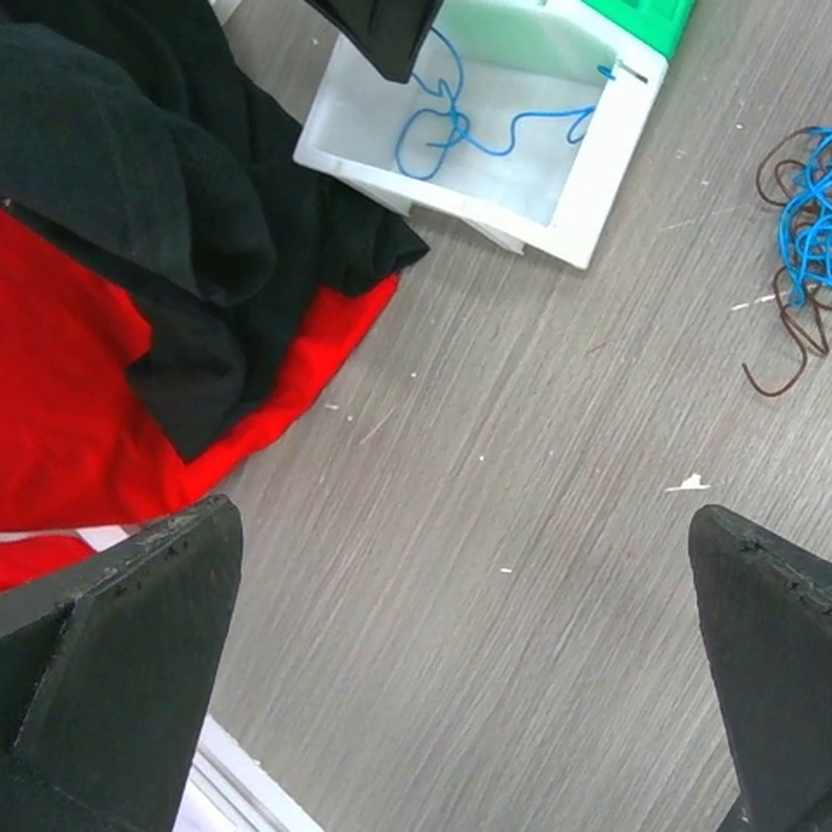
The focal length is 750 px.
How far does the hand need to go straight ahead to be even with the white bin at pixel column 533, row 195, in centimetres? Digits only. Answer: 31.7
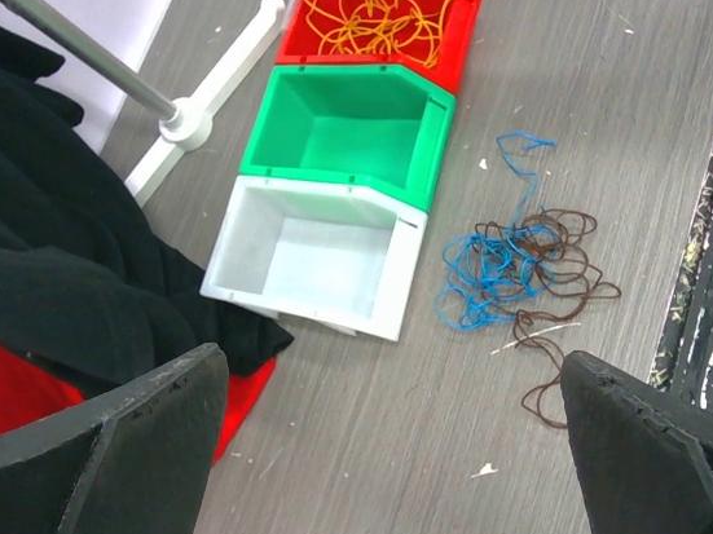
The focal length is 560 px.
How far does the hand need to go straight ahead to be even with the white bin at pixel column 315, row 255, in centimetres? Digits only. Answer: 31.1
